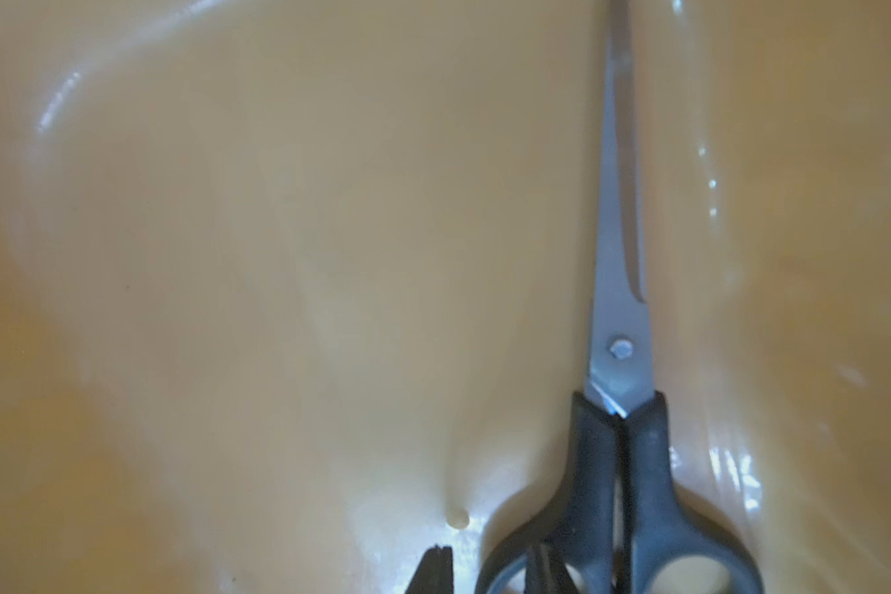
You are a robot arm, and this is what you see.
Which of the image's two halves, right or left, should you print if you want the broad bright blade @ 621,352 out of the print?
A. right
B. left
B
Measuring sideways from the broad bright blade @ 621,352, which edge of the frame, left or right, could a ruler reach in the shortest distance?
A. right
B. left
A
